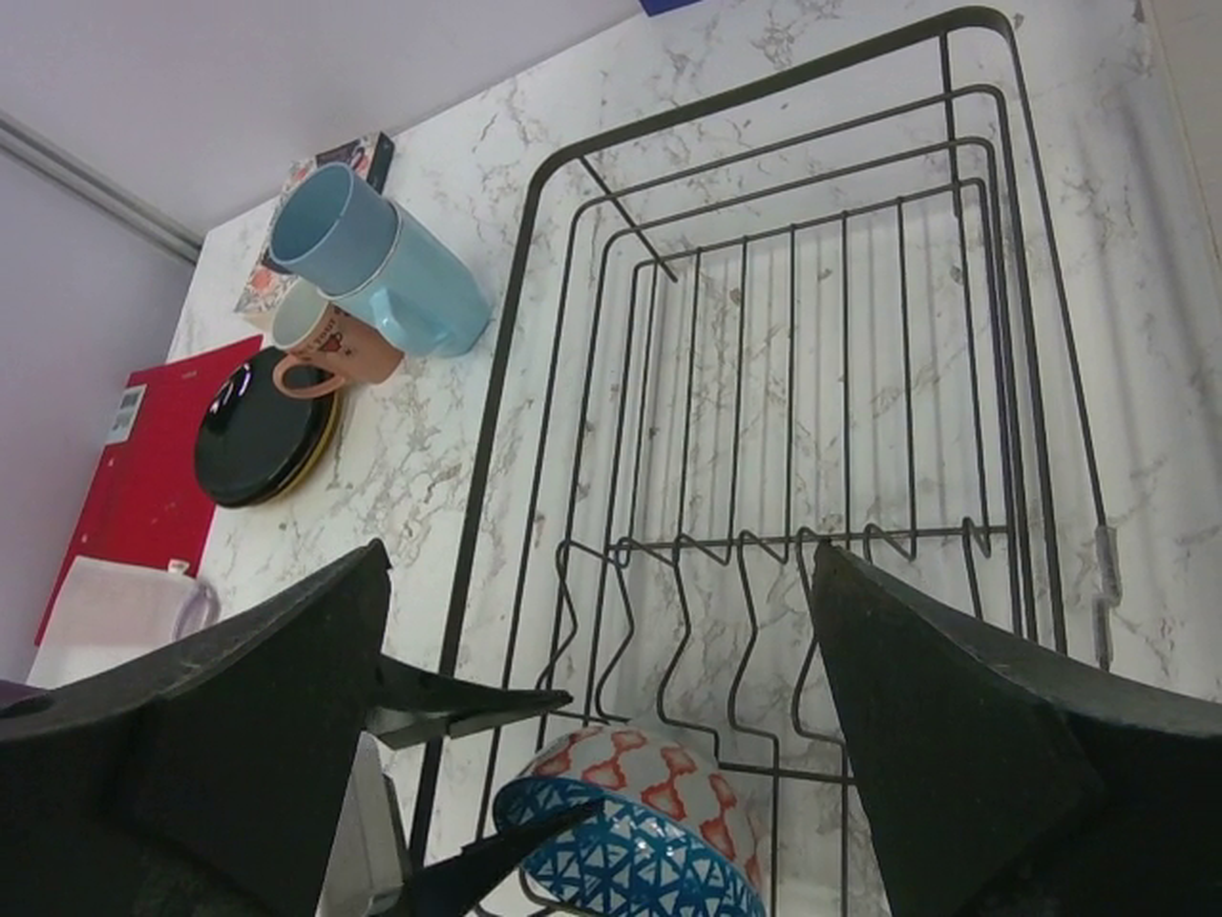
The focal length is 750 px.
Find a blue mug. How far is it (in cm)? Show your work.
Location: (340, 237)
Endpoints: (291, 197), (474, 342)
Size in the image = √((474 − 291)² + (342 − 197)²) = 233 px
True size ≈ 15.7 cm
Distance = focal length × true size / size in the image = 750 × 15.7 / 233 = 50.5 cm
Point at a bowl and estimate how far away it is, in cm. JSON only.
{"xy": [673, 845], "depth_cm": 26.0}
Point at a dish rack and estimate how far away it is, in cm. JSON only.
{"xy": [787, 333], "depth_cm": 44.0}
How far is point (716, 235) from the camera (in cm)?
49.6
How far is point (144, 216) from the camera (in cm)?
89.4
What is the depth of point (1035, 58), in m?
0.422
